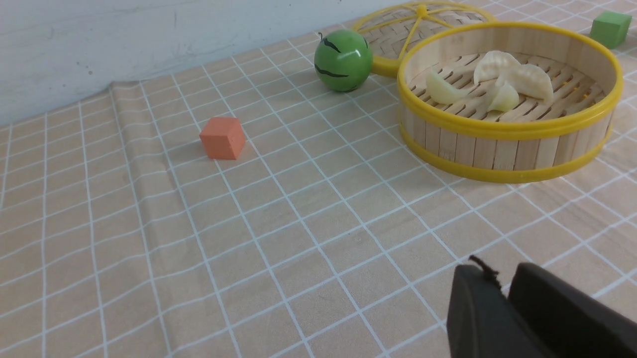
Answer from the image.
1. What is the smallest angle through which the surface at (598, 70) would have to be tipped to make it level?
Approx. 82 deg
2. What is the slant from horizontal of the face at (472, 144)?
Approx. 88 deg
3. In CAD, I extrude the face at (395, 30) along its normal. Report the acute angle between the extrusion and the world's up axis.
Approx. 12 deg
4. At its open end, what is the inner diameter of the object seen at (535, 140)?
Approx. 20.1 centimeters
